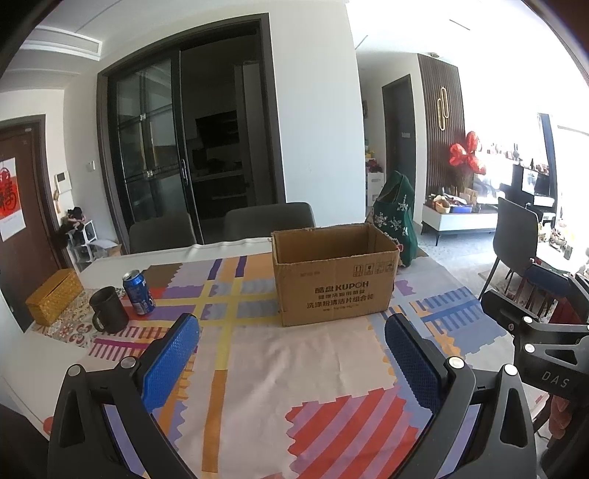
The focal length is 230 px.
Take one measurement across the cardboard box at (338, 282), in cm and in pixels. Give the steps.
True size ≈ 20.5 cm
Edges: (332, 226), (342, 318)
Size in pixels = √((342 − 332)² + (318 − 226)²) = 93 px
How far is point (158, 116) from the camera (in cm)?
134.9
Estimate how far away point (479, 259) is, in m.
1.844
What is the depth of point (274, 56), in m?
1.129
